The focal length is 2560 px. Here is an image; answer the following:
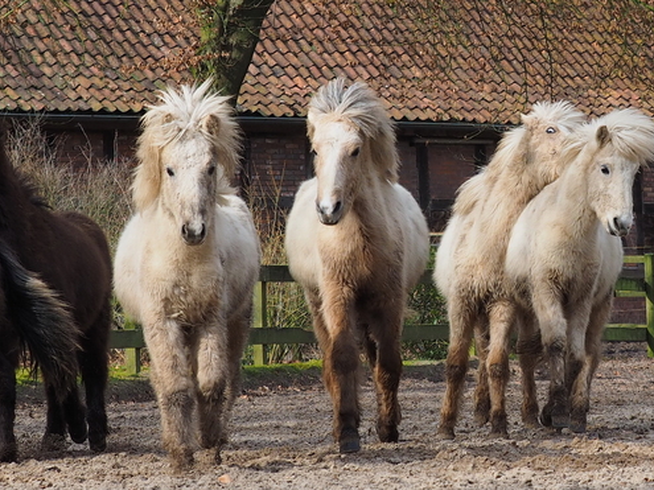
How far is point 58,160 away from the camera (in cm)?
4090

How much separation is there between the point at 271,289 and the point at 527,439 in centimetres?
1413

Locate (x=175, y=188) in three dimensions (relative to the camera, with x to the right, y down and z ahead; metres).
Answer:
(-0.86, -0.32, 14.51)

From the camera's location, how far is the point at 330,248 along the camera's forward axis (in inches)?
640

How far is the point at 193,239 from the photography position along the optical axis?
46.0 ft

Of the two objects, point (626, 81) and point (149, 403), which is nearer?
point (149, 403)

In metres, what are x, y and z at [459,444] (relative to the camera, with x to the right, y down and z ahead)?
(0.86, 1.29, 16.59)

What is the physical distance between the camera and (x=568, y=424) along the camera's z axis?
1758 cm

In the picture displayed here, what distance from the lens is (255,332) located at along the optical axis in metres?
28.2

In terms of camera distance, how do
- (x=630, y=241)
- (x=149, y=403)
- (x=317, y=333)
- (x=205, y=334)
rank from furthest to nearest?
(x=630, y=241), (x=149, y=403), (x=317, y=333), (x=205, y=334)

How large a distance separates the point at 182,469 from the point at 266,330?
14.5 meters

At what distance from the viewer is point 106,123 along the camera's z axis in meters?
41.7

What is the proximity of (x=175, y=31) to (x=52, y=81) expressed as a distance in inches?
109

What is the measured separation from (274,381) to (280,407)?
425 cm

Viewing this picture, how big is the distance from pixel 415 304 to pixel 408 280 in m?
15.1

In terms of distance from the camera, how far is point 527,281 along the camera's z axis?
18.3 meters

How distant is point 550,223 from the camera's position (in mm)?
18299

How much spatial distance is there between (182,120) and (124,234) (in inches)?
107

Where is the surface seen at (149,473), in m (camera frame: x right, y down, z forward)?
(-0.99, 1.27, 14.27)

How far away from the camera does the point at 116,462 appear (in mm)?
15194

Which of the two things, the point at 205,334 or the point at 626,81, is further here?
the point at 626,81

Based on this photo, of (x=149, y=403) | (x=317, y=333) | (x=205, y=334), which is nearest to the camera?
(x=205, y=334)

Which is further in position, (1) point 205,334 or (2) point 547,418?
(2) point 547,418
